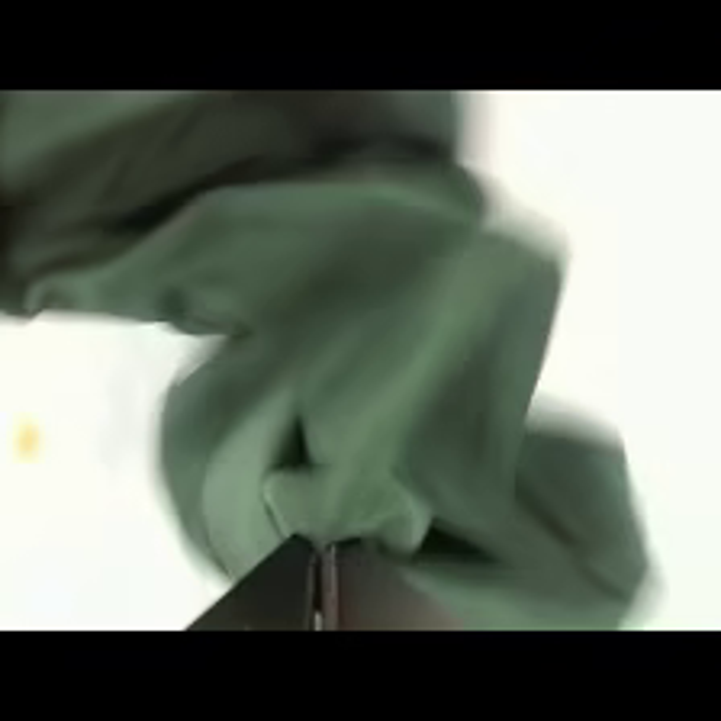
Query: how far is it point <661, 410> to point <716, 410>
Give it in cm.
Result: 2.0 centimeters
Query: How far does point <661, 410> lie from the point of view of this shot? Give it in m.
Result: 0.307 meters
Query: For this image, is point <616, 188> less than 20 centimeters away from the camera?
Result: no
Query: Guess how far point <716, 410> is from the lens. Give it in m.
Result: 0.298 meters
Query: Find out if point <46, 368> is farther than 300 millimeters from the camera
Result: yes
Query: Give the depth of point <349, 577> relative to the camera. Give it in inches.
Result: 6.1 inches
